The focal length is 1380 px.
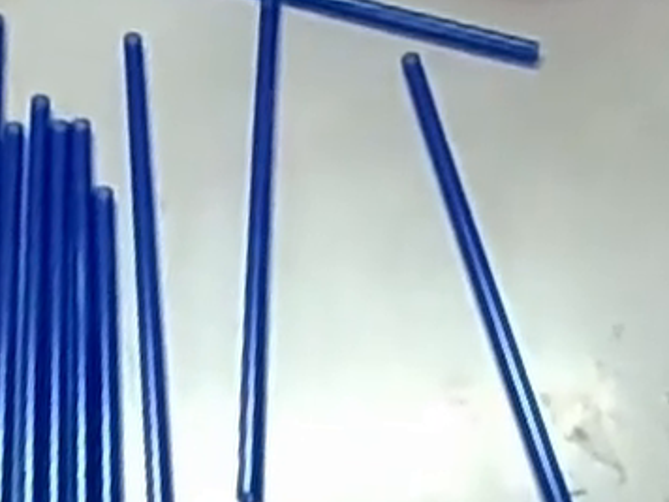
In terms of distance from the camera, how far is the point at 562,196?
53.7cm

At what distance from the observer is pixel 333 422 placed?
0.481 metres

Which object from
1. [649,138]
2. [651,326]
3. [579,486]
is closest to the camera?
[579,486]

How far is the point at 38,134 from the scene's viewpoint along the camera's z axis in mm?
575

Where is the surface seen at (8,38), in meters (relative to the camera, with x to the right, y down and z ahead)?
(-0.145, -0.094, 0.617)

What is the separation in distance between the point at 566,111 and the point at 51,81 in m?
0.219

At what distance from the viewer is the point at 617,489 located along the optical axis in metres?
0.452

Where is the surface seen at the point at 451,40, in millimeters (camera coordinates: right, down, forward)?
(50, -89, 585)

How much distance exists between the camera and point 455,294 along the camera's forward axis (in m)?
0.505

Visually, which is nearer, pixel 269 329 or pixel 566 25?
pixel 269 329

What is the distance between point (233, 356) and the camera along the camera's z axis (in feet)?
1.638

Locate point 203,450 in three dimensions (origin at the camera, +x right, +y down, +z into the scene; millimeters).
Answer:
(-45, 69, 478)

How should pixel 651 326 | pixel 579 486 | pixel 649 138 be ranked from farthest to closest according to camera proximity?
pixel 649 138 → pixel 651 326 → pixel 579 486

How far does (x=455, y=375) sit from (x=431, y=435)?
0.025m

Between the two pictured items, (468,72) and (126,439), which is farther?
(468,72)

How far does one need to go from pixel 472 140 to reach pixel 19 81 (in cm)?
19.7

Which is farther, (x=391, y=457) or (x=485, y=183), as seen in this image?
(x=485, y=183)

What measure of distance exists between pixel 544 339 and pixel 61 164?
0.209 meters

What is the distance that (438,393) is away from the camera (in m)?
0.482

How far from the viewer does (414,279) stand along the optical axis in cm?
51.3

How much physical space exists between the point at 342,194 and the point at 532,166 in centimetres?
7.6

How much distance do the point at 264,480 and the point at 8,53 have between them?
0.247 m

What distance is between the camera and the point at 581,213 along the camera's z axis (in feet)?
1.746
